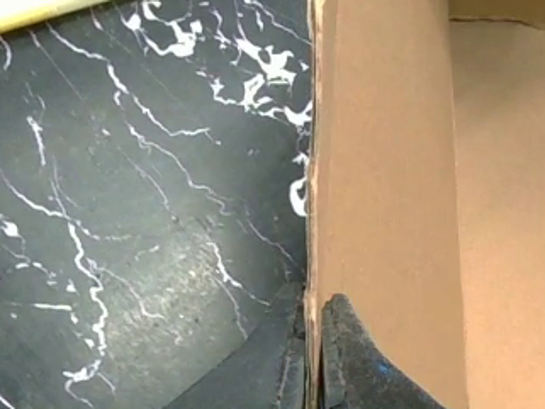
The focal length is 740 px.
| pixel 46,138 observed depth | 392 mm |
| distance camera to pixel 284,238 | 390 mm |
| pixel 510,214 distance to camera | 389 mm |
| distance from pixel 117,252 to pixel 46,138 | 72 mm |
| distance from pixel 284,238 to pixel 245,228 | 21 mm |
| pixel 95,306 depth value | 370 mm |
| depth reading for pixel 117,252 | 379 mm |
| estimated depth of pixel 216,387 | 93 mm |
